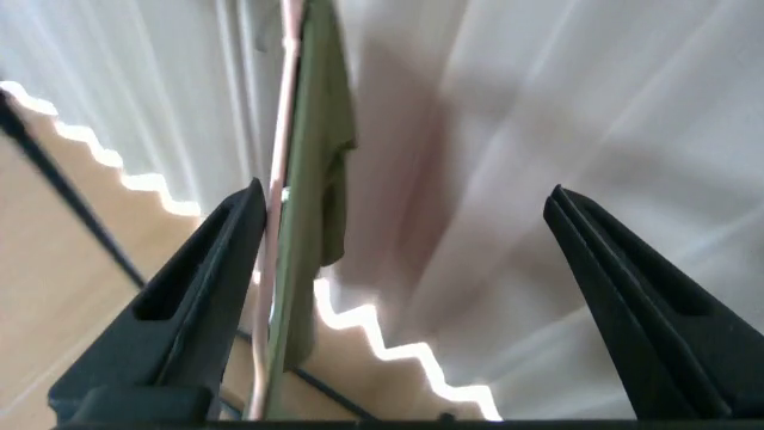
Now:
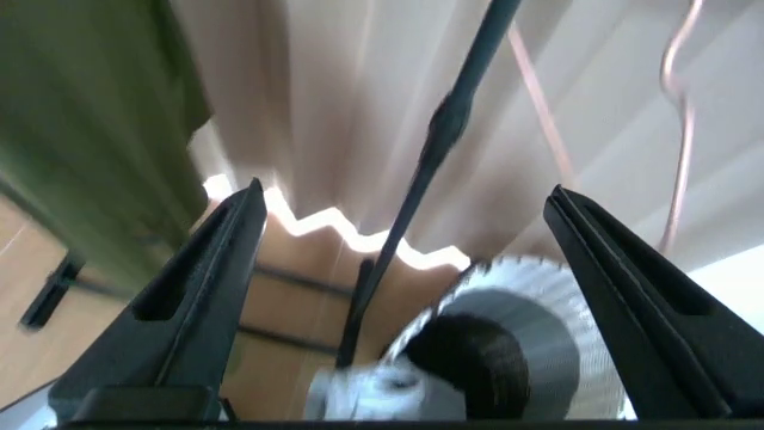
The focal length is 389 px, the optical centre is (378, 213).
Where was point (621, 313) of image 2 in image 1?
on the gripper
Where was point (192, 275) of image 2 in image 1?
on the gripper
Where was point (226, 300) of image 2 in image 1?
on the gripper
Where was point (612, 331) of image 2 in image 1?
on the gripper
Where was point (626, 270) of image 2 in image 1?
on the gripper
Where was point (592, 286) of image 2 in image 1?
on the gripper
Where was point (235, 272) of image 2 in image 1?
on the gripper
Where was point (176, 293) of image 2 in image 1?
on the gripper
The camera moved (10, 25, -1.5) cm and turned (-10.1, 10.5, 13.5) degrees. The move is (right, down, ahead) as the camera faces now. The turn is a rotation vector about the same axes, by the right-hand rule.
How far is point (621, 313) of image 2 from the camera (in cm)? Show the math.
Match in image 1: it moves with the camera, so can't triangulate
Depth by eye: about 12.0 cm
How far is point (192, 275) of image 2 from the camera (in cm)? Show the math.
Match in image 1: it moves with the camera, so can't triangulate
Depth by eye: about 12.5 cm
